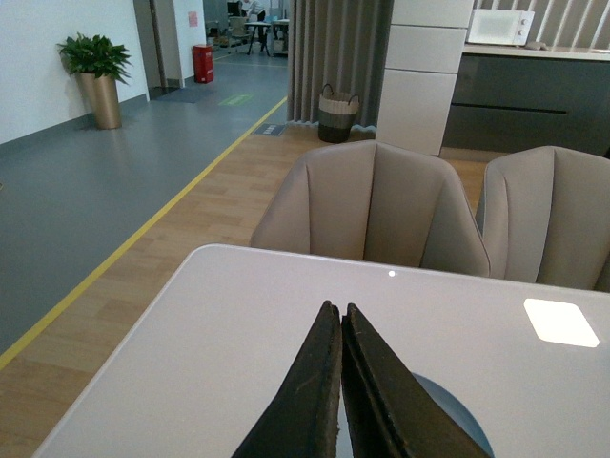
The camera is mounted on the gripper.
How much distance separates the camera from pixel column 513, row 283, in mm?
703 millimetres.
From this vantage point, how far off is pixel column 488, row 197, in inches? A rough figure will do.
31 inches.
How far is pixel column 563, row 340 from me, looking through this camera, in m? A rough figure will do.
0.59 metres.
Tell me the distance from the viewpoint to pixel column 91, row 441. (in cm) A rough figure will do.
43 centimetres.
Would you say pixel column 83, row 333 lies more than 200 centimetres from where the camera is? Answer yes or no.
No.
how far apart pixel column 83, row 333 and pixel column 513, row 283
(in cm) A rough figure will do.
156 centimetres.
